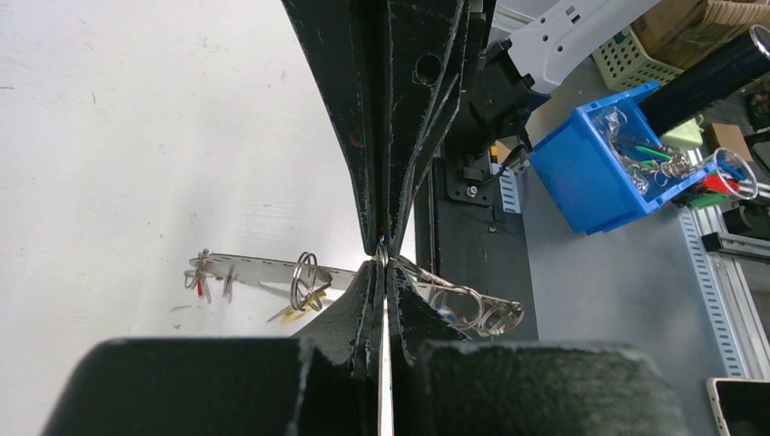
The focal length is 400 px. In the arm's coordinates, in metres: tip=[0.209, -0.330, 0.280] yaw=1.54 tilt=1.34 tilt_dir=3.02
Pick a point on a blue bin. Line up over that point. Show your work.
Blue bin: pixel (600, 200)
Where the gripper would land: (291, 351)
Error right in the image ~ 0.358 m
Error up in the image ~ 0.191 m
Image right, in the arm's axes = (cos(yaw), sin(yaw)) = (cos(1.54), sin(1.54)) = (0.031, 1.000)
Image up, in the arm's axes = (-sin(yaw), cos(yaw)) = (-1.000, 0.031)
Move = error right * image right + error up * image up = 0.358 * (0.031, 1.000) + 0.191 * (-1.000, 0.031) = (-0.180, 0.364) m
Target = tip + move = (0.209, -0.330) + (-0.180, 0.364) = (0.029, 0.034) m
Distance to move = sqrt((-0.180)**2 + 0.364**2) = 0.406 m
Lined up before the move (within 0.02 m)? 0.406 >= 0.02, so no
